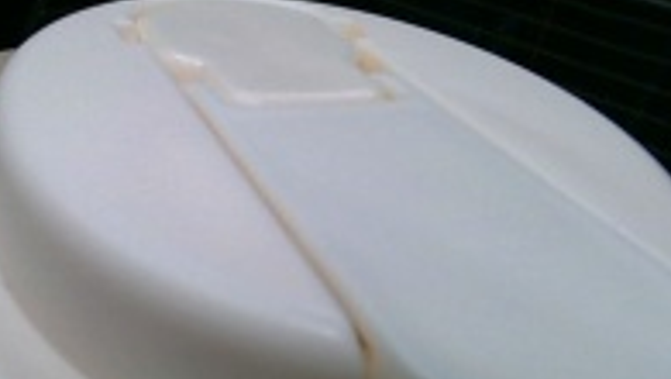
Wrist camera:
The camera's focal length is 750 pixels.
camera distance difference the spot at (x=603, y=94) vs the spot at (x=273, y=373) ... 1758 mm.
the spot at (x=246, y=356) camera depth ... 54 mm.
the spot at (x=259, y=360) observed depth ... 54 mm.
